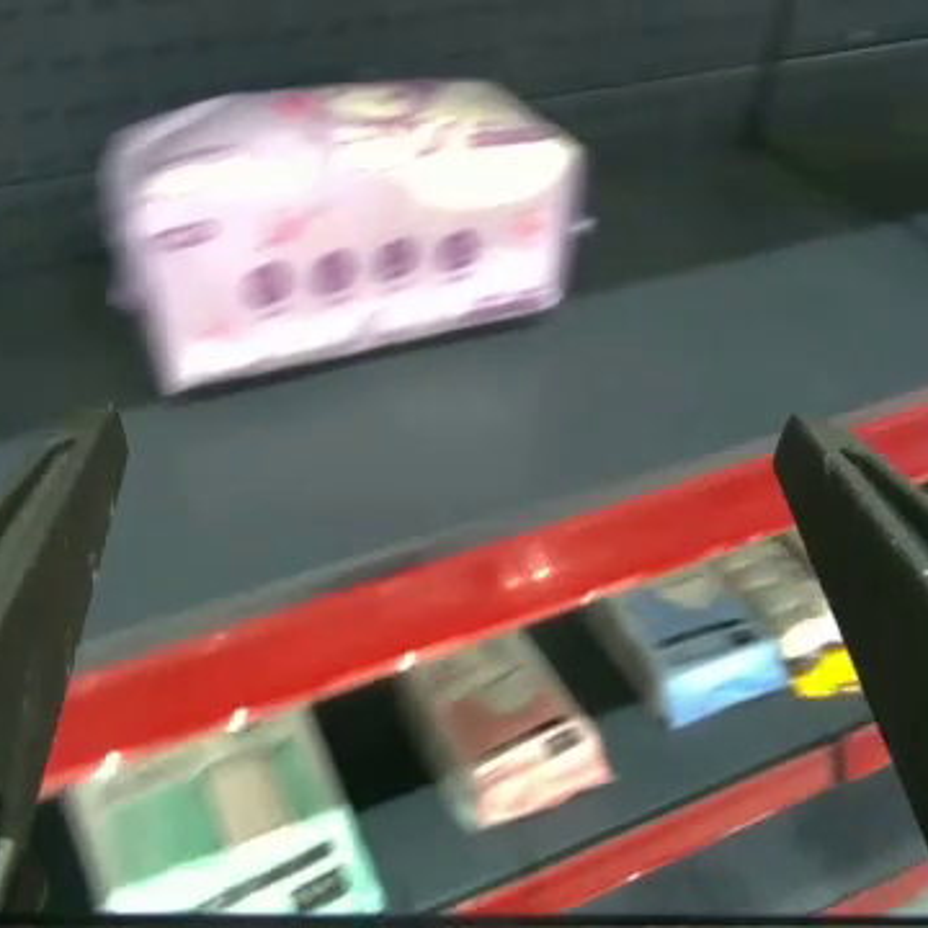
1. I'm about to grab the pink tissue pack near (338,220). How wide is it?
12.0 cm.
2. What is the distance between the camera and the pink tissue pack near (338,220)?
38.3 cm.
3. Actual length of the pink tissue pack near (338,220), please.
22.0 cm.
